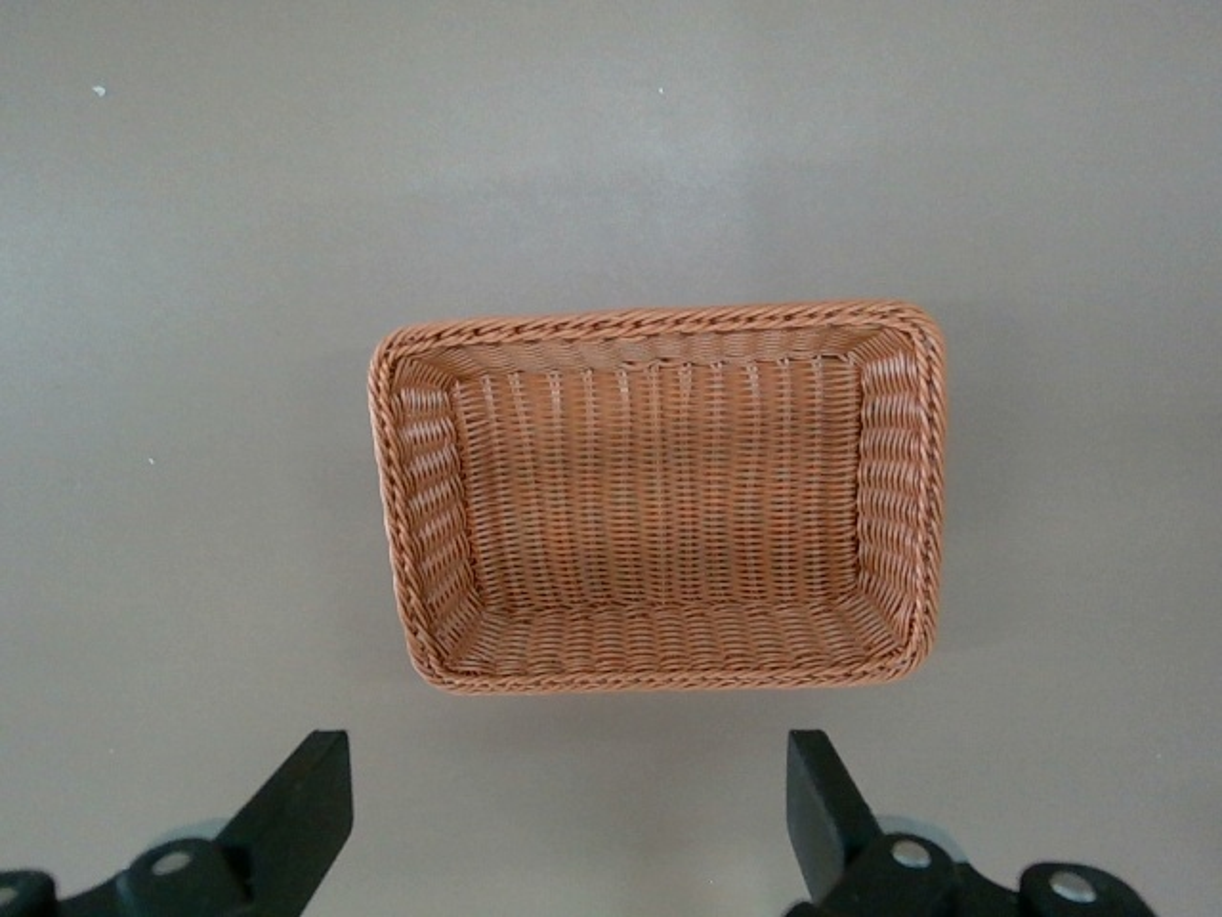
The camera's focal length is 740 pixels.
The brown basket @ (659, 325) is at a depth of 42.9cm.
The real width of the brown basket @ (659, 325) is roughly 24.1cm.
The true length of the brown basket @ (659, 325), not its pixel size, is 34.0cm.
